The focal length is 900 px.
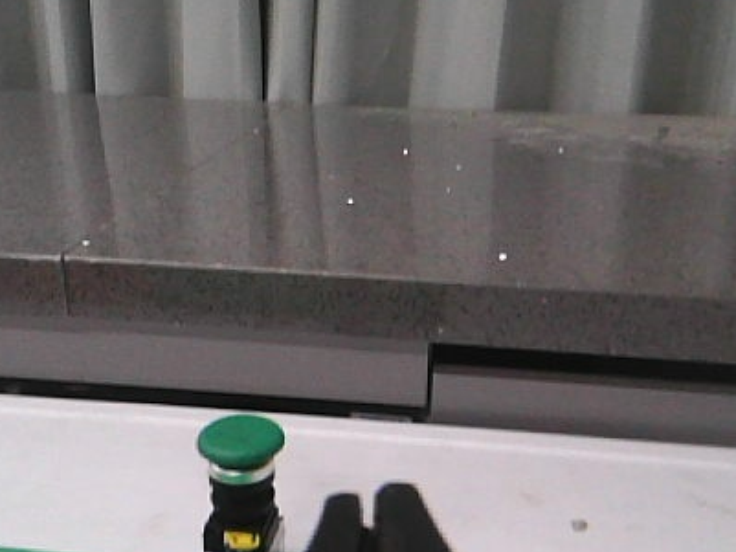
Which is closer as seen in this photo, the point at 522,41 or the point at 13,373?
the point at 13,373

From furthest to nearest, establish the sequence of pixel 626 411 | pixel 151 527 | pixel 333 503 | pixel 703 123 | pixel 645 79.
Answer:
1. pixel 645 79
2. pixel 703 123
3. pixel 626 411
4. pixel 151 527
5. pixel 333 503

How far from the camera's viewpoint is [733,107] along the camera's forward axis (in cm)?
112.5

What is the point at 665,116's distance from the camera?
1.12m

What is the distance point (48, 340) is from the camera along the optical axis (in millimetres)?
585

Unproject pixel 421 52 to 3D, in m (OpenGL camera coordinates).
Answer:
(0.068, 0.287, -1.175)

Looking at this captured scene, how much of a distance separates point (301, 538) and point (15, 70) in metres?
0.96

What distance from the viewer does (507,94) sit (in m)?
1.17

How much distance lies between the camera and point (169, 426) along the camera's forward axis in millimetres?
556

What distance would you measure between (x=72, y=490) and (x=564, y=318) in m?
0.29

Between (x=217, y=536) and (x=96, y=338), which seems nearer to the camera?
(x=217, y=536)

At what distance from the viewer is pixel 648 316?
1.676ft

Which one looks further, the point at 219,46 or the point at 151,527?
the point at 219,46

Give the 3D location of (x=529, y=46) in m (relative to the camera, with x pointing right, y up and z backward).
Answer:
(0.204, 0.290, -1.161)

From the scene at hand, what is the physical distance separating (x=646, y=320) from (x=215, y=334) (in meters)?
0.26

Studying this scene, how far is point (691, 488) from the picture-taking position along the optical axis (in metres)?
0.50

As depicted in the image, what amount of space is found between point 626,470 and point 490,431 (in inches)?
3.28

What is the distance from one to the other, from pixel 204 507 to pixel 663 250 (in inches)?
12.92

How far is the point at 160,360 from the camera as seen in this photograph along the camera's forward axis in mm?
581

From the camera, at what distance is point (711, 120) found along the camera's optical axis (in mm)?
1093

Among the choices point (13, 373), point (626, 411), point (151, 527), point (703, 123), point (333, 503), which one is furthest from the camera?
point (703, 123)

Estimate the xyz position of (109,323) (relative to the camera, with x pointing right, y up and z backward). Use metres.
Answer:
(-0.164, -0.030, -0.574)

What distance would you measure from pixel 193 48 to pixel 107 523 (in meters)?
0.83
